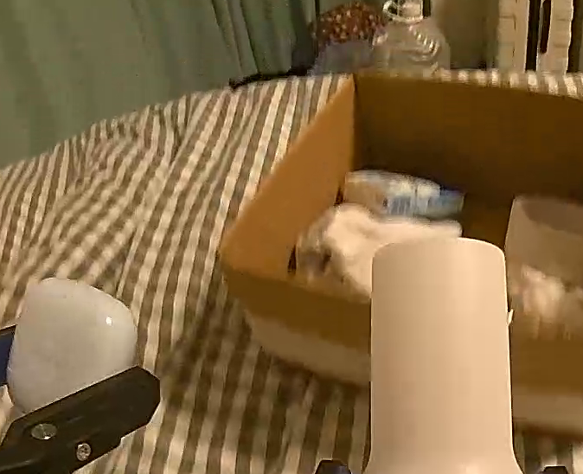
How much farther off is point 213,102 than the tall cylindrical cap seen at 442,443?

19.2 in

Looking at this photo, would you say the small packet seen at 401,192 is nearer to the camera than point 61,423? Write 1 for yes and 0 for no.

0

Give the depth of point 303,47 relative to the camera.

92.0 in

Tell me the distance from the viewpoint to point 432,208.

14.1 in

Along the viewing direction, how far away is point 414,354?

4.4 in

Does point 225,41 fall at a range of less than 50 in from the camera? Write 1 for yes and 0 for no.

0

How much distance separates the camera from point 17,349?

5.9 in

